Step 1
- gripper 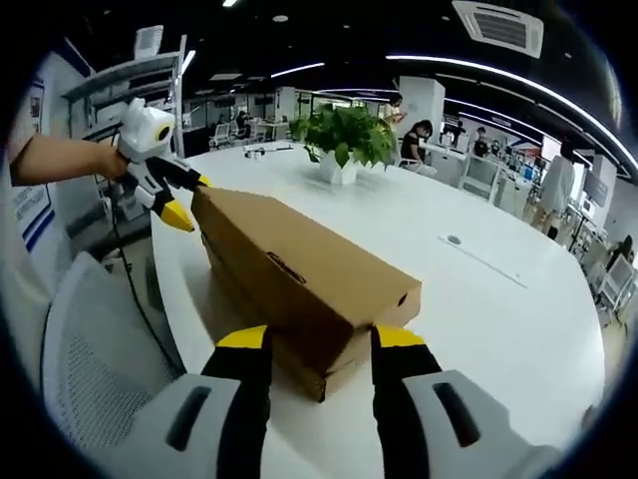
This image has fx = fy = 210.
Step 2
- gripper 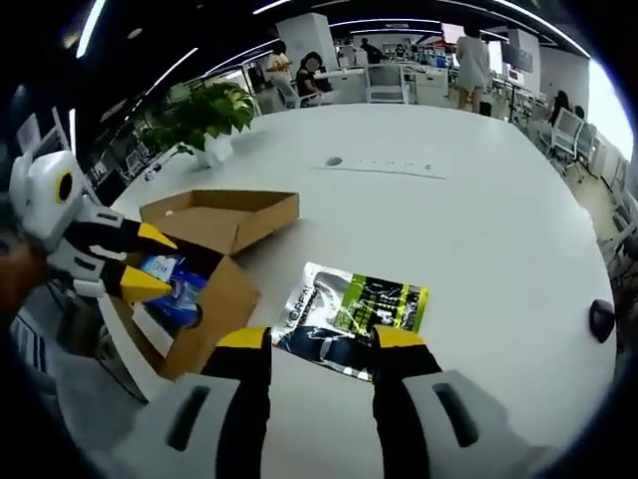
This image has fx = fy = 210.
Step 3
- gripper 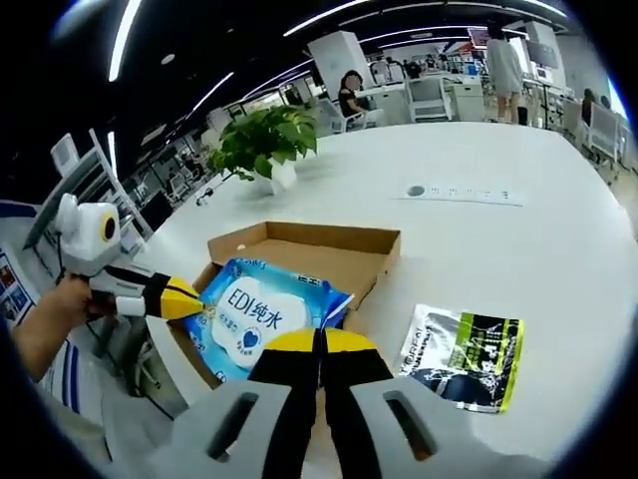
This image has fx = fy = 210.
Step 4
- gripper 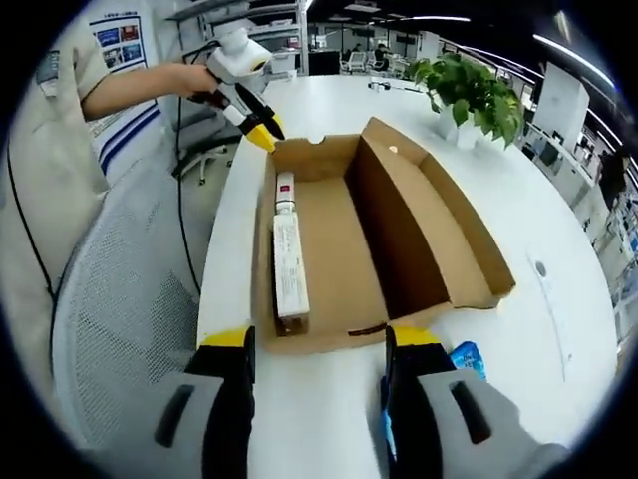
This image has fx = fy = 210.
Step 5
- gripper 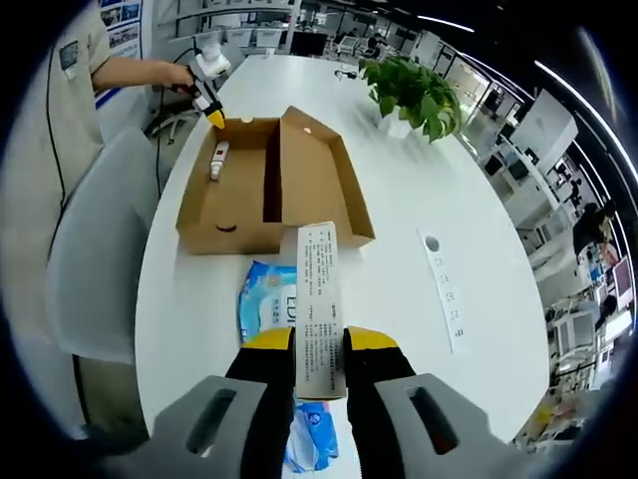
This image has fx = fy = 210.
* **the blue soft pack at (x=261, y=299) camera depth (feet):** 0.9
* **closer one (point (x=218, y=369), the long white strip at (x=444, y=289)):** point (x=218, y=369)
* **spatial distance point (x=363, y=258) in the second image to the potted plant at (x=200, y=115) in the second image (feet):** 2.0
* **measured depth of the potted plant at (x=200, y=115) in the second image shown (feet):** 1.6
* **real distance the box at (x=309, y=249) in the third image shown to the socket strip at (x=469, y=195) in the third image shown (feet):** 1.1
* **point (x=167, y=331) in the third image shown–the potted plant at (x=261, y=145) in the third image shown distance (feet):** 1.9
